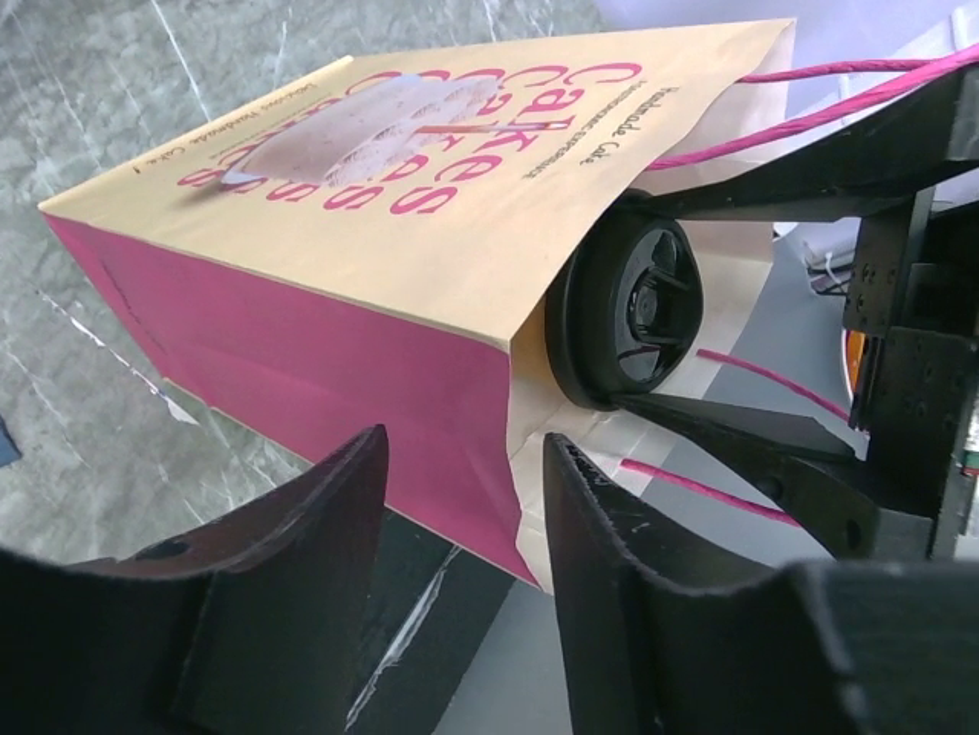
how far left-right is the paper bag at x=325, y=310 relative to the hand
Report lengths in m.
Answer: 0.035 m left
How far must you still advance to be level with the paper bag at x=325, y=310 in m?
Answer: 0.025 m
